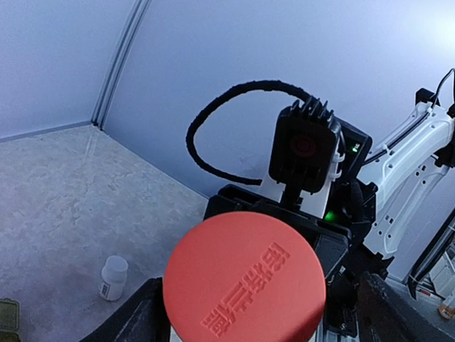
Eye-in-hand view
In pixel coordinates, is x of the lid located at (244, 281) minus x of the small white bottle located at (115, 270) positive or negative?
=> positive
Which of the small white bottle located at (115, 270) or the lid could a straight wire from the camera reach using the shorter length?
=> the lid
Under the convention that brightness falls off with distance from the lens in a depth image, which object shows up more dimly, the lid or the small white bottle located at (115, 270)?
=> the small white bottle
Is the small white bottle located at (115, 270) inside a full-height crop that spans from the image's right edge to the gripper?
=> no
